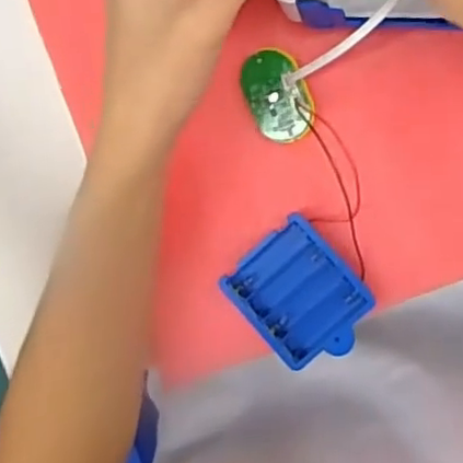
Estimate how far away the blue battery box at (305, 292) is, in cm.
41.4
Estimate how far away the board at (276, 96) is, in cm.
40.3
